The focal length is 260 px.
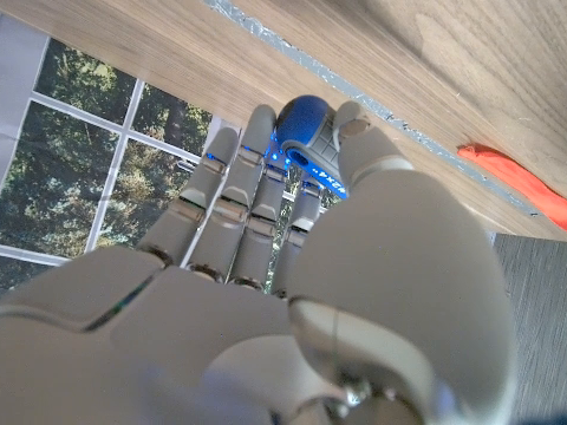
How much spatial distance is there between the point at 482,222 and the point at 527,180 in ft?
1.095

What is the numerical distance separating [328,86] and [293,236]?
0.681 ft

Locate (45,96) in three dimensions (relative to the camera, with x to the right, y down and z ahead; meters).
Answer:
(-0.333, -0.150, 0.374)

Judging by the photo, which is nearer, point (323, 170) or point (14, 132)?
point (323, 170)

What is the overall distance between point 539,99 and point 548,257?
69.25 inches

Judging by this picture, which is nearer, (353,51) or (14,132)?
(353,51)

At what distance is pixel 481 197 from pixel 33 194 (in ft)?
2.334

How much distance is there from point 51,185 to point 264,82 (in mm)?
332

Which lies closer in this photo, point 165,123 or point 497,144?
point 497,144

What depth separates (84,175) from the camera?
39.4 centimetres

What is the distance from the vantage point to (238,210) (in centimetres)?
12.5

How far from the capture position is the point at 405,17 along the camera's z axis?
0.179m

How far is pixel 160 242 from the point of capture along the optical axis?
9.8 cm

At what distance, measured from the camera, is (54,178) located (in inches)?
14.95

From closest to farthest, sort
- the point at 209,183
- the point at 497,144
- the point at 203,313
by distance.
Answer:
the point at 203,313, the point at 209,183, the point at 497,144

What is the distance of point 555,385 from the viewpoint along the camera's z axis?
4.183 ft

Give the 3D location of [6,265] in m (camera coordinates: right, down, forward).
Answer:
(-0.377, 0.067, 0.357)

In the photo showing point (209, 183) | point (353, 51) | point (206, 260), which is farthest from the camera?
point (353, 51)

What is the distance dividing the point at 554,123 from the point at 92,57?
0.559 metres

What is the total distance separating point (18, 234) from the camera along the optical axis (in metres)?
0.362

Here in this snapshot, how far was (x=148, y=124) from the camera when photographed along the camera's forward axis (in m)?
0.430

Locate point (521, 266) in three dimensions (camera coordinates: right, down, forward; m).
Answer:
(1.378, 0.289, 1.503)

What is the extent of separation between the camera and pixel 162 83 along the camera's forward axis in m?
0.408
